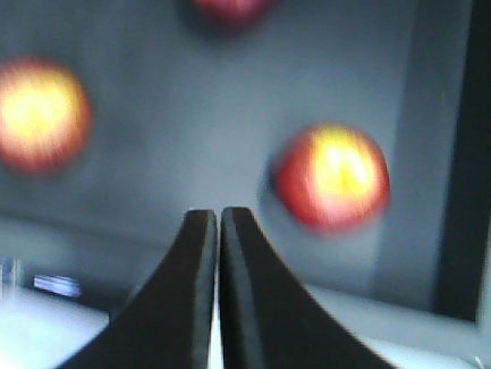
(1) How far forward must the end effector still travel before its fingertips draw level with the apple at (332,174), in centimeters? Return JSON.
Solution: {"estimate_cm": 22}
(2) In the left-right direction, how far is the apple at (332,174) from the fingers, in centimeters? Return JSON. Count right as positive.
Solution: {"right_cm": 8}
